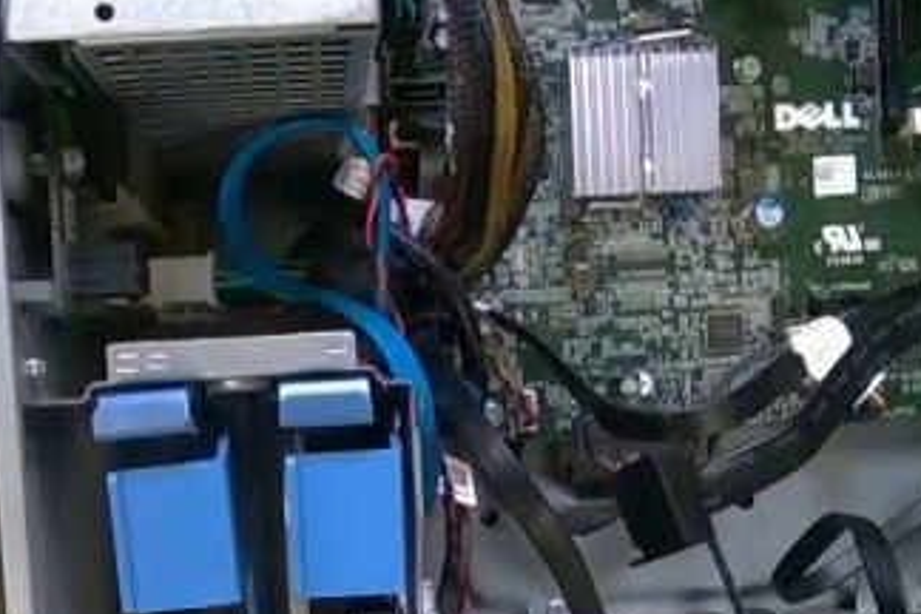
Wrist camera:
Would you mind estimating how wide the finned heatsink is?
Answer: 0.042 m
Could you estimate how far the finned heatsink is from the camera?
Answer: 0.324 m
